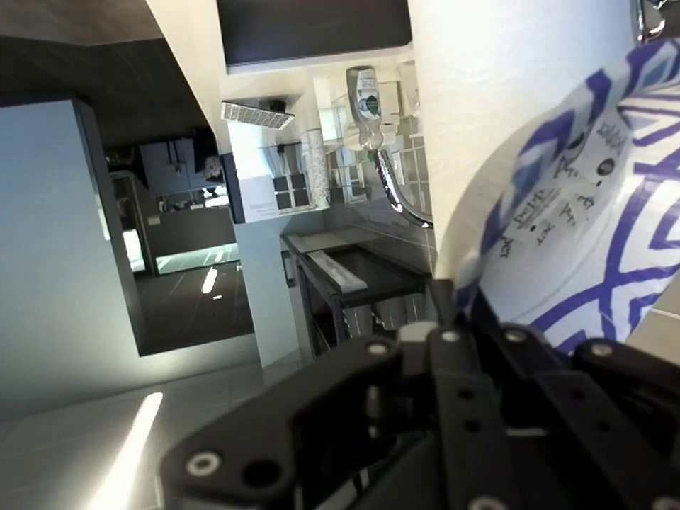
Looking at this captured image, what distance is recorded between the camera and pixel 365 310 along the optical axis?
1.74 m

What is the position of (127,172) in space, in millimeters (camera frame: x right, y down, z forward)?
(-2528, -983, 6271)

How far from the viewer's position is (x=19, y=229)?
14.756 ft

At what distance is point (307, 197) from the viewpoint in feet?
11.11

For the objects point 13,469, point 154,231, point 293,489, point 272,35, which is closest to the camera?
point 293,489

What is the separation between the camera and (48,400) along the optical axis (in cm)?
474.9

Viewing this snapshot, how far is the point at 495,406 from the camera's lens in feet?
0.30

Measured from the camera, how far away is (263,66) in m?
1.09

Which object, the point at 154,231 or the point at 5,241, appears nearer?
the point at 5,241

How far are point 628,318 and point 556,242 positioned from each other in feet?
0.15

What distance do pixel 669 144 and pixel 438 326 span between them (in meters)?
0.12

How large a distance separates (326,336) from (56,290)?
3.22m

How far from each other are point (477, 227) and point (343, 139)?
1.79 m

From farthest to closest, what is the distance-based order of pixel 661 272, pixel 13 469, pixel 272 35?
pixel 13 469 > pixel 272 35 > pixel 661 272

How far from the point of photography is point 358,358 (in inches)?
4.51

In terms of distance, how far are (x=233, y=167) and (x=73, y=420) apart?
8.784 feet

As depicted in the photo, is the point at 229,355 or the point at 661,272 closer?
the point at 661,272

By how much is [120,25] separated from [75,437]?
3069 millimetres

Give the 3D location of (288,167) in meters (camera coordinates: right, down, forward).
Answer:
(-0.334, -0.574, 3.418)

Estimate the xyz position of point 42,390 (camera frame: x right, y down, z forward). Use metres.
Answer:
(-2.659, 1.215, 4.729)

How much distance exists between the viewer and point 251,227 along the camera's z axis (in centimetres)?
364.5

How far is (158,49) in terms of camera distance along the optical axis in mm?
3682
